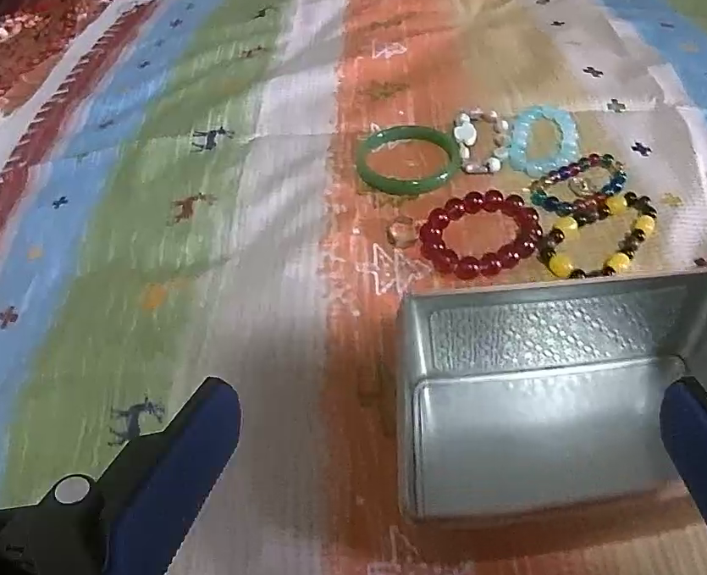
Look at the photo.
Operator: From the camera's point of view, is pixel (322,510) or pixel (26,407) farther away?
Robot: pixel (26,407)
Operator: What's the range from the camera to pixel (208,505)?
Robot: roughly 218 mm
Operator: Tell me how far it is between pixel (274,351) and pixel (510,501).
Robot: roughly 138 mm
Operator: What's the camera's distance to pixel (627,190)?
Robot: roughly 314 mm
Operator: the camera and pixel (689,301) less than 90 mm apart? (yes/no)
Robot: no
